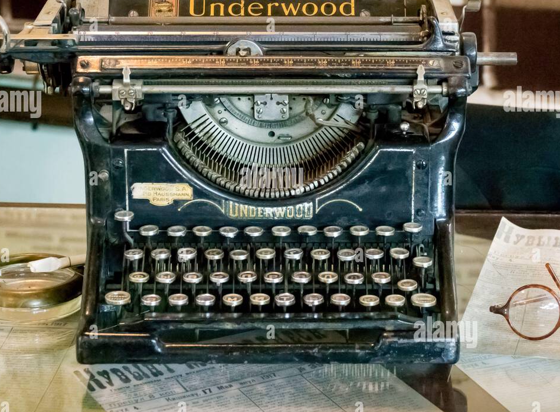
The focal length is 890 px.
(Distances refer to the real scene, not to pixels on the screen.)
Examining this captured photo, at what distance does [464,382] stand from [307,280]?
1.47 ft

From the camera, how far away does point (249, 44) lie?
228 cm

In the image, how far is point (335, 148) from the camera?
2416 mm

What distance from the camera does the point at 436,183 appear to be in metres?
2.30

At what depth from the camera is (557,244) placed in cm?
274

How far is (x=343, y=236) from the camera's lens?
234 centimetres

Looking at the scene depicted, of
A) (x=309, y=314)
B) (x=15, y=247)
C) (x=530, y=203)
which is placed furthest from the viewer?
(x=530, y=203)

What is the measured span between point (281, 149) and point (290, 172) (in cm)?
7

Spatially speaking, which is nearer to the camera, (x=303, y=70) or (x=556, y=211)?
(x=303, y=70)

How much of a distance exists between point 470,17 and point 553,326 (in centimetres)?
190

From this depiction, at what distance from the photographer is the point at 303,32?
235 cm

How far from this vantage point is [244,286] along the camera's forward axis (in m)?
2.28

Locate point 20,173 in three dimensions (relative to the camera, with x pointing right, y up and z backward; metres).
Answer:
(-1.27, 0.16, -4.34)

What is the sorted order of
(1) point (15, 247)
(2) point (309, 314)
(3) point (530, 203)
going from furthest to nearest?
(3) point (530, 203) > (1) point (15, 247) > (2) point (309, 314)

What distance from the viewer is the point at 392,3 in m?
2.51

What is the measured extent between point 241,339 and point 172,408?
0.33 m

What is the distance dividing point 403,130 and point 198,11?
665 mm

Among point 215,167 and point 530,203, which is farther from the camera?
point 530,203

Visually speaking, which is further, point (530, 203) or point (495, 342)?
point (530, 203)

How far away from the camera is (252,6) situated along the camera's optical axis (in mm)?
2474

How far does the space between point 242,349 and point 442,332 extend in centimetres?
48

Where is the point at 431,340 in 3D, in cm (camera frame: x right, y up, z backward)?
(36, -32, -210)

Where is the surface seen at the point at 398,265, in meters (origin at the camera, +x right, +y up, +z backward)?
(0.31, -0.16, -2.32)
